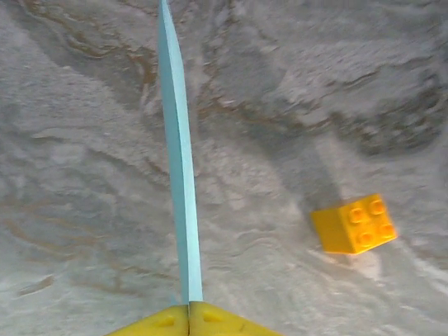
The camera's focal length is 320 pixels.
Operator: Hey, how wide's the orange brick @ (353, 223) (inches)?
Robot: Just about 1.3 inches.
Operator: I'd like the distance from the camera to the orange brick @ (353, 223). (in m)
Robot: Looks like 0.206 meters.
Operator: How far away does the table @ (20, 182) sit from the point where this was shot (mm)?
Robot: Roughly 221 millimeters from the viewpoint.
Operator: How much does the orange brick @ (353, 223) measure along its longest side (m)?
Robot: Roughly 0.048 meters at its longest.
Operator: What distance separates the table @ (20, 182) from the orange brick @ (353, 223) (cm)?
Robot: About 22.4 centimeters.
